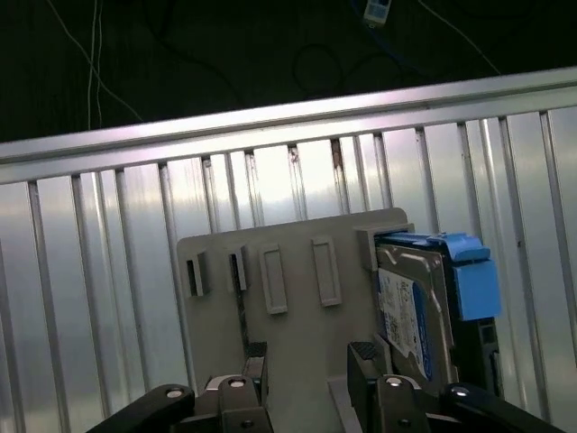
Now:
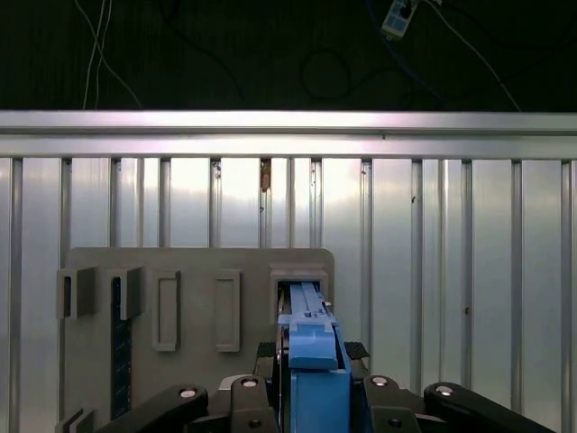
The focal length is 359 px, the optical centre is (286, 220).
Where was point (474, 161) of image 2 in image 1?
[508, 117]
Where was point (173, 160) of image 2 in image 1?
[255, 151]
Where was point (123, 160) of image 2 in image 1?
[212, 157]
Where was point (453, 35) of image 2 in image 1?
[431, 15]
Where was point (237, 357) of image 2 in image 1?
[338, 309]
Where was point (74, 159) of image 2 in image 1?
[169, 162]
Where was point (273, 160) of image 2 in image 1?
[341, 139]
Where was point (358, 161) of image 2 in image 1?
[412, 130]
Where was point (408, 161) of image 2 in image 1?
[454, 124]
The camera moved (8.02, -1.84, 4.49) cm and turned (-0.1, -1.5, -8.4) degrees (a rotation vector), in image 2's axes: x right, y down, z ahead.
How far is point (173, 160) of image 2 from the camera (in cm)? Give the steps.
Match in image 1: (255, 151)
Lens distortion: small
With the camera's turn undone = (255, 151) rotated by (0.1, 1.5, 8.4) degrees = (275, 147)
Disparity in x = 275 − 173 = 102 px
Pixels from centre = 275 − 286 = -11 px
Depth = (focal length × move right − pixels from centre × move ahead) ÷ disparity = (359 × 8.02 − (-11) × 4.49) ÷ 102 = (2879.18 − (-49.39)) ÷ 102 = 2928.57 ÷ 102 = 28.7 cm
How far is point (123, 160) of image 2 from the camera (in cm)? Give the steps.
Match in image 1: (212, 157)
Lens distortion: small
With the camera's turn undone = (212, 157) rotated by (0.1, 1.5, 8.4) degrees = (232, 147)
Disparity in x = 232 − 123 = 109 px
Pixels from centre = 232 − 286 = -54 px
Depth = (focal length × move right − pixels from centre × move ahead) ÷ disparity = (359 × 8.02 − (-54) × 4.49) ÷ 109 = (2879.18 − (-242.46)) ÷ 109 = 3121.64 ÷ 109 = 28.6 cm
